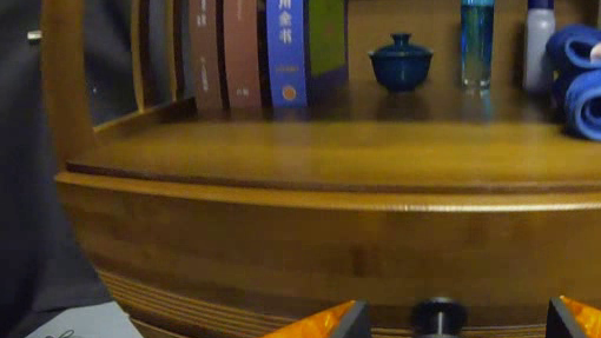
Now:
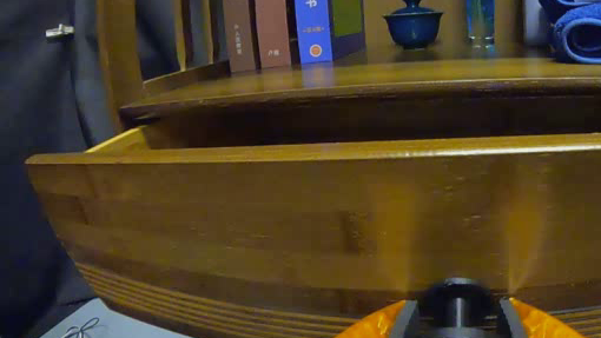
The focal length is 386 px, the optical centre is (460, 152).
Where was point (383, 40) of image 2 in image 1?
[368, 78]
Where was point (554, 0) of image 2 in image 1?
[567, 58]
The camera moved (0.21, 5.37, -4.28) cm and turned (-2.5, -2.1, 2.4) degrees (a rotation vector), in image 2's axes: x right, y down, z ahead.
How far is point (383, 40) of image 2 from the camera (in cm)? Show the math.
Match in image 1: (368, 78)
Lens distortion: too large to triangulate
Estimated depth ≈ 55.4 cm
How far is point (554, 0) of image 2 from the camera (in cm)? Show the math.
Match in image 1: (567, 58)
Lens distortion: too large to triangulate
Estimated depth ≈ 29.7 cm
